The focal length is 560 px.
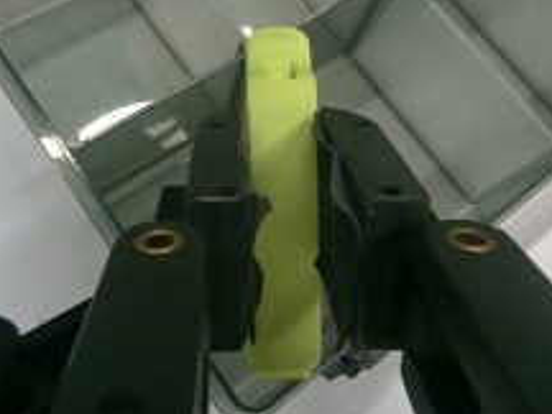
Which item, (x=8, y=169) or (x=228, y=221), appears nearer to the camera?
(x=228, y=221)

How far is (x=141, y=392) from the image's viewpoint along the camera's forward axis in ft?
0.169

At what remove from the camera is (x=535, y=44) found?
0.595 feet

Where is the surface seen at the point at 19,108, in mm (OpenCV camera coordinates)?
(-56, -21, 116)

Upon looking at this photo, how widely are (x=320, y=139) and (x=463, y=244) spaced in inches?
1.22

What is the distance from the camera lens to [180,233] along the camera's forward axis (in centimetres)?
7.4

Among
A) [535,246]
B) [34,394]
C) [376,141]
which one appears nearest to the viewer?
[34,394]

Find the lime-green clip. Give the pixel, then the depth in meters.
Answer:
(284, 192), 0.098 meters

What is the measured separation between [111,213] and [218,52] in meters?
0.055

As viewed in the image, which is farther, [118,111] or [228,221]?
[118,111]

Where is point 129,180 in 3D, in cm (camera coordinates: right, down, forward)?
(-4.1, -0.8, 15.4)

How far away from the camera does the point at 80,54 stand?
0.531 ft

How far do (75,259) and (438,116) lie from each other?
0.110 meters

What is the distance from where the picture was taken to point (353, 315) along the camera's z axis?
0.275 feet

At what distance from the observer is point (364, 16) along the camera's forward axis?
157 mm

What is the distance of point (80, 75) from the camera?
0.160m

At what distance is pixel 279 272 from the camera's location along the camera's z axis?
9.6 centimetres

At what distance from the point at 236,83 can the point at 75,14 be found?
6.6cm
